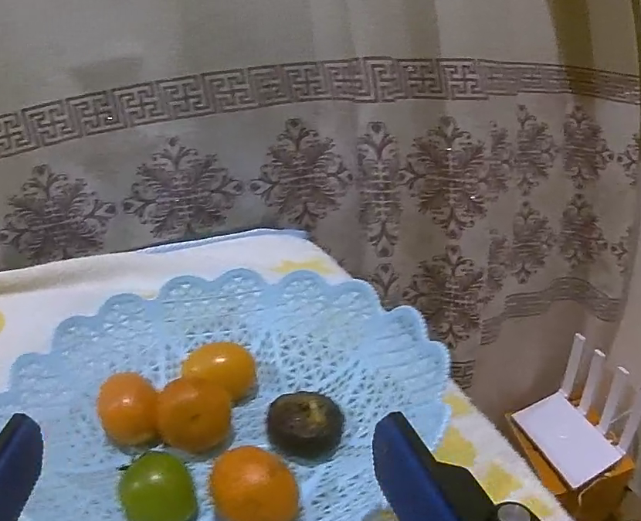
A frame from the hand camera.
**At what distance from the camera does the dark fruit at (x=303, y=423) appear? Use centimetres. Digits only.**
21.7

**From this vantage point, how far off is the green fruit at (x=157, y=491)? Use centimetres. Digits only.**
17.0

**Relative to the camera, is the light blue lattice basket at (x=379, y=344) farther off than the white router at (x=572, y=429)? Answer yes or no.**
No

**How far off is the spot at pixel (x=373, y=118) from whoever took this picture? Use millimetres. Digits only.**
496

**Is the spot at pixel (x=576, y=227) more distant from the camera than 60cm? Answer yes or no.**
Yes

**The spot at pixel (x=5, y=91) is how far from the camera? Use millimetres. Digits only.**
421

